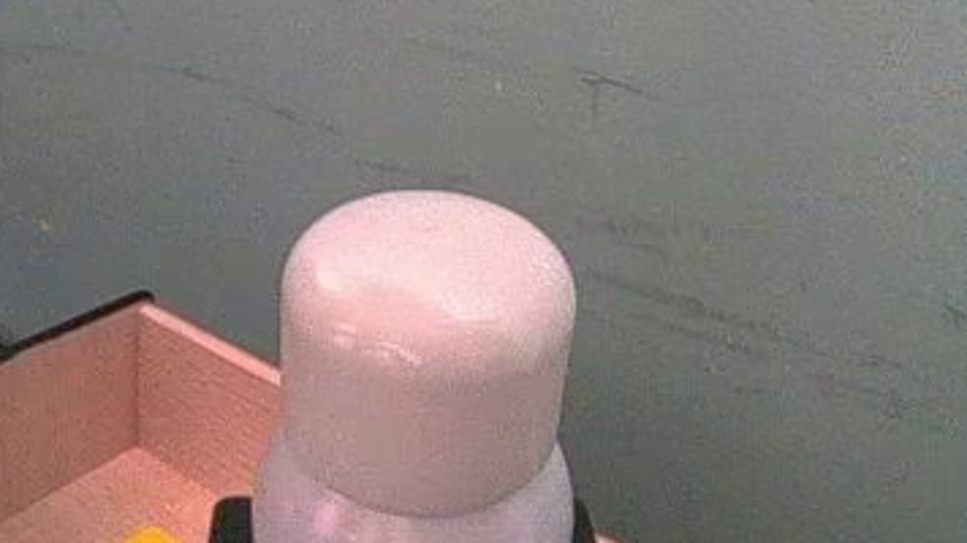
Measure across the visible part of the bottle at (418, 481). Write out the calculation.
True span ≈ 3.9 cm
Opposite edges: (259, 479), (569, 483)
Span in pixels = √((569 − 259)² + (483 − 479)²) = 310 px
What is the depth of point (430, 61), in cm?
35.0
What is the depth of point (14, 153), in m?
0.520
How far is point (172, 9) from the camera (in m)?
0.420
